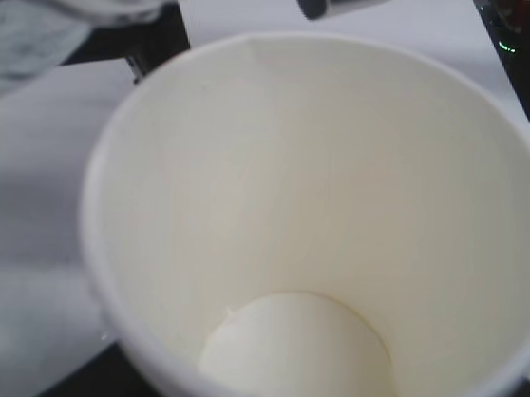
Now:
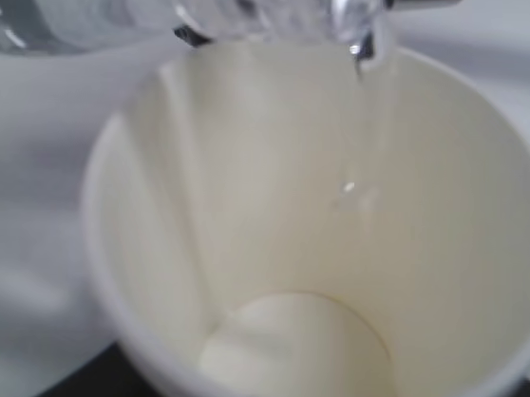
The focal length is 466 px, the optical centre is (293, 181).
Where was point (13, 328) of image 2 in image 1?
out of view
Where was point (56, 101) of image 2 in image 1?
out of view
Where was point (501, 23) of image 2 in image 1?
[429, 35]
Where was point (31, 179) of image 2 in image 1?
out of view
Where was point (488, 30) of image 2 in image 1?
[418, 43]
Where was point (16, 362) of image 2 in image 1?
out of view
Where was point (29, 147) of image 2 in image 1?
out of view
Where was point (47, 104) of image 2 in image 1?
out of view
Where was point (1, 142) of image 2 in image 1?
out of view
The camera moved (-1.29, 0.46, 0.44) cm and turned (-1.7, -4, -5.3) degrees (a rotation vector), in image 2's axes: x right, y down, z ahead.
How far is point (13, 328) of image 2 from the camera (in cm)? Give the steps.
In image 1: out of view, so can't triangulate
Depth ~ 17.7 cm
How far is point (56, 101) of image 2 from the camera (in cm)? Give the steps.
In image 1: out of view, so can't triangulate
Depth ~ 27.8 cm
